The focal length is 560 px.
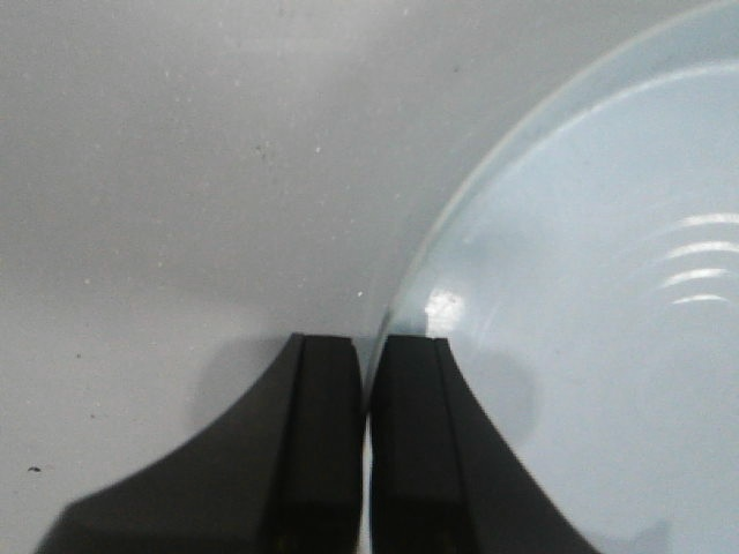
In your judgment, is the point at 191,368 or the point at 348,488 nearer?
the point at 348,488

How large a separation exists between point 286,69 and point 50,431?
11.3 centimetres

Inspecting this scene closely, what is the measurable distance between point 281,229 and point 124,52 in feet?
0.171

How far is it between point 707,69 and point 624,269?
0.050m

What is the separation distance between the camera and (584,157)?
0.444 feet

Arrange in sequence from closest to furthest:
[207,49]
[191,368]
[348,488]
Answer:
[348,488] → [207,49] → [191,368]

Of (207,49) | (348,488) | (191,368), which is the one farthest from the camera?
(191,368)

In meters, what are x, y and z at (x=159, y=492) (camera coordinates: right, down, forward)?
(-0.025, 0.028, 0.067)

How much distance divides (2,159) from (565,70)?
0.131 m

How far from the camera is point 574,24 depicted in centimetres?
13.1

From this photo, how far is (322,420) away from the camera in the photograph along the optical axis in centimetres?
8.7

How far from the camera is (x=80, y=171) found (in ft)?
0.434

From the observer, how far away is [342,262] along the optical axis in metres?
0.144

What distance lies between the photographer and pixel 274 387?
0.094 m

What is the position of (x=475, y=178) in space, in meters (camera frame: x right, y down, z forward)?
(0.025, -0.017, 0.135)

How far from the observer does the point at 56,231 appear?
0.446 feet

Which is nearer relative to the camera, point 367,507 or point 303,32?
point 367,507

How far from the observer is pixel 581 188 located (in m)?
0.137

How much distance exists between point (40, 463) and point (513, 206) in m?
0.142

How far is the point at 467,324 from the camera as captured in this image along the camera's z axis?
0.471 ft

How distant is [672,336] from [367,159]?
0.092 metres

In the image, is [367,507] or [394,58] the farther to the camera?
[394,58]

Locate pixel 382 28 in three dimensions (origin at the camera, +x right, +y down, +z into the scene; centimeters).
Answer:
(0.3, -5.0, 12.8)
